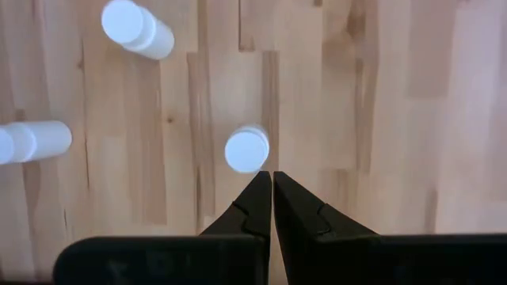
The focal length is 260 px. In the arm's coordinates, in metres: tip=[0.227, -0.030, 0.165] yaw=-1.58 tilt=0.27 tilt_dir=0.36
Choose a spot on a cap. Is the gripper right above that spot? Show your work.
Cap: pixel (247, 146)
Spot straight below the gripper: (276, 141)
Gap right in the image ≈ -0.025 m
Gap up in the image ≈ 0.004 m
Image right, in the arm's axes = (cos(yaw), sin(yaw)) = (cos(-1.58), sin(-1.58)) = (-0.009, -1.000)
Image up, in the arm's axes = (-sin(yaw), cos(yaw)) = (1.000, -0.009)
Move = gap right · image right + gap up · image up = -0.025 · (-0.009, -1.000) + 0.004 · (1.000, -0.009) = (0.004, 0.025) m
New position = tip + move = (0.227, -0.030) + (0.004, 0.025) = (0.231, -0.005) m
Length of the move = √(0.004² + 0.025²) = 0.025 m
Lined up (within 0.02 m)? 0.025 ≥ 0.02, so no
